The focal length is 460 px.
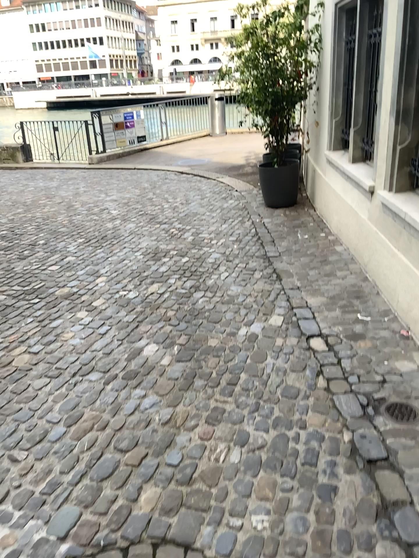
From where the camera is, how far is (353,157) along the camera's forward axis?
166 inches

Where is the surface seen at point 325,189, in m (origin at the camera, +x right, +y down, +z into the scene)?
(1.23, -0.88, 4.88)

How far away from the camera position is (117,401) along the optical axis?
235 cm

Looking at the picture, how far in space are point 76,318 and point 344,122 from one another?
3.11m

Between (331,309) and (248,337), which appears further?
(331,309)

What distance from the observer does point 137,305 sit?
3.37 m

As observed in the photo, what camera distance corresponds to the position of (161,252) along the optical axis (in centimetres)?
438

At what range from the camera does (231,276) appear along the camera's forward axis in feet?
12.4

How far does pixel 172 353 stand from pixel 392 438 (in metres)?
1.28

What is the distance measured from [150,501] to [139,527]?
11cm

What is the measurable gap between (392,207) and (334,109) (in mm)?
2161

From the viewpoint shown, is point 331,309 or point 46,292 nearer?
point 331,309

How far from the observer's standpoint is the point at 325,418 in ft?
7.06

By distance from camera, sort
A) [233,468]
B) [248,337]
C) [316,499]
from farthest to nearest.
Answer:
[248,337] > [233,468] > [316,499]

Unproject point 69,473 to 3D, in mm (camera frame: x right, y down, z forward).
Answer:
(-573, 827, 1915)

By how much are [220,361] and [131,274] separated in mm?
1539

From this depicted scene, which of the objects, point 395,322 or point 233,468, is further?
point 395,322

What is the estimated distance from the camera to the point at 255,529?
1626 mm

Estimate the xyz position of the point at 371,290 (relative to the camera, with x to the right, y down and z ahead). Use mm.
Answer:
(1198, 126, 3420)

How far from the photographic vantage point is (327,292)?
3.42 meters

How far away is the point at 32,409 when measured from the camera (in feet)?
7.59

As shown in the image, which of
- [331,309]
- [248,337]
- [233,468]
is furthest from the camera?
[331,309]

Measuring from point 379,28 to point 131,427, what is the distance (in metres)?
3.49
